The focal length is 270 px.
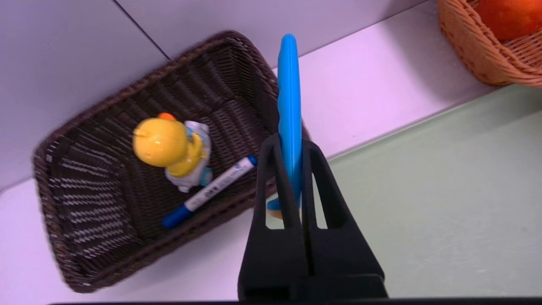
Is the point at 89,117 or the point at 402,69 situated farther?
the point at 402,69

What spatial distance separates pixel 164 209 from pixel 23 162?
0.240 metres

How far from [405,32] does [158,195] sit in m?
0.427

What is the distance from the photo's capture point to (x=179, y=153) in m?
0.299

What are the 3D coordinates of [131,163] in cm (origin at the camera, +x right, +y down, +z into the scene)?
(-21.2, 1.4, 41.6)

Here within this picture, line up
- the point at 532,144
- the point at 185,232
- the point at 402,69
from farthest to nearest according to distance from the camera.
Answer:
1. the point at 402,69
2. the point at 532,144
3. the point at 185,232

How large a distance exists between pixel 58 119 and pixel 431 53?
0.507 metres

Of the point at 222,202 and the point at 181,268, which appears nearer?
the point at 222,202

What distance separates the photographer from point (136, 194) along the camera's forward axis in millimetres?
398

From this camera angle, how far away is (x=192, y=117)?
397 millimetres

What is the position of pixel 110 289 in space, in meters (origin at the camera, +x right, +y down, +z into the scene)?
(-0.225, 0.191, 0.380)

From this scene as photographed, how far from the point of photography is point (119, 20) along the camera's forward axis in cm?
26.4

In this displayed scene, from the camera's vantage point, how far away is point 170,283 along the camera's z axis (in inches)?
14.33

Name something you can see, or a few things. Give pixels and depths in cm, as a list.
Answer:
- spoon [289,118]: 10.2 cm
- marker [209,192]: 34.8 cm

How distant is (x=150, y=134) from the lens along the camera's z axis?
0.902ft

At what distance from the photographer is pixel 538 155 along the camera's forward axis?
0.308 m

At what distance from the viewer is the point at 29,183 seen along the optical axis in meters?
0.466

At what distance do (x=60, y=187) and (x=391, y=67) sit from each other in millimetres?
461
